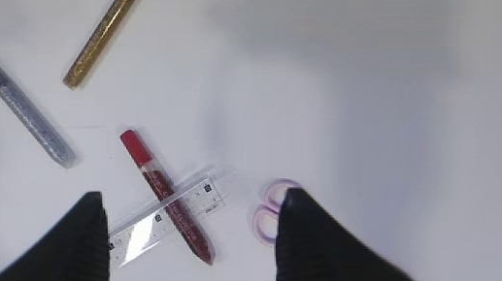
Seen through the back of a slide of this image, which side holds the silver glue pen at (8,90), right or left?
right
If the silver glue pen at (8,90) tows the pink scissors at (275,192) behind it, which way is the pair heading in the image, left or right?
left
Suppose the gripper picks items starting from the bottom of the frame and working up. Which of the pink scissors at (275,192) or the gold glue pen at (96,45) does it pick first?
the pink scissors
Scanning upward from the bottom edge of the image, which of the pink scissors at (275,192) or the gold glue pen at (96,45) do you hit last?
the gold glue pen
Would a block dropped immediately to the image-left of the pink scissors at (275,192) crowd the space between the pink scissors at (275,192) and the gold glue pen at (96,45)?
yes
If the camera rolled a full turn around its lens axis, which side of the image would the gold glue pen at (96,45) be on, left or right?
left
